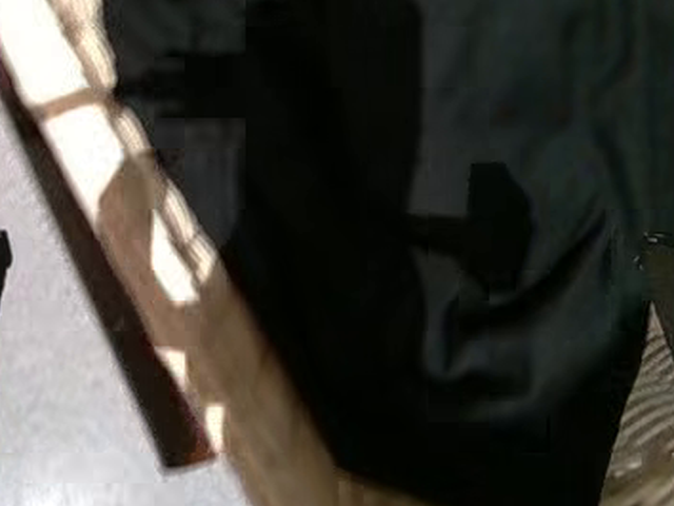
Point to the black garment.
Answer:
(398, 141)

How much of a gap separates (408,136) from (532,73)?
0.127 feet

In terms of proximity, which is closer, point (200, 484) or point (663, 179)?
point (663, 179)

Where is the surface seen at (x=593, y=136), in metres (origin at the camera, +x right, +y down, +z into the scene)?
(0.074, -0.034, 0.225)

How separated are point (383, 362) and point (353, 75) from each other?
87mm

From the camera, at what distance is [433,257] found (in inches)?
9.11

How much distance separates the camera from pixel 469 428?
0.24 metres

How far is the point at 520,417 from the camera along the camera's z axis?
23.5cm

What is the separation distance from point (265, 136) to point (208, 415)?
0.285 ft

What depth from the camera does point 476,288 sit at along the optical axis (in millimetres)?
232

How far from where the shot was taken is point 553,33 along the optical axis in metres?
0.22

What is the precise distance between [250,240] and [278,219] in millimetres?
11

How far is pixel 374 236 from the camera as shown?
233 mm

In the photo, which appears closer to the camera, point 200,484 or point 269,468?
point 269,468

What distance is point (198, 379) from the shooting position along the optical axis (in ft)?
0.69

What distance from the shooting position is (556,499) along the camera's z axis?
24.2 cm

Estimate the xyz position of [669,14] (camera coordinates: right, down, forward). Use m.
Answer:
(0.095, -0.069, 0.222)
